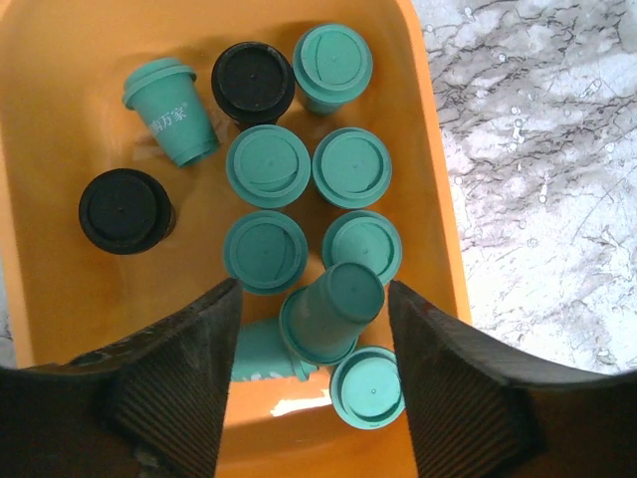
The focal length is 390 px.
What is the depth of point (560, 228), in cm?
23.1
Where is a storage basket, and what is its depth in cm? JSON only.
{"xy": [60, 60], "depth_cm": 16.6}
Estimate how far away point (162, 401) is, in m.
0.079
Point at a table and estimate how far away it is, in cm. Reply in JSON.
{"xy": [537, 149], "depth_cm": 23.1}
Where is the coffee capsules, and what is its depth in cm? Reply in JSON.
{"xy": [267, 165], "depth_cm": 16.4}
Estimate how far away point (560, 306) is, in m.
0.229
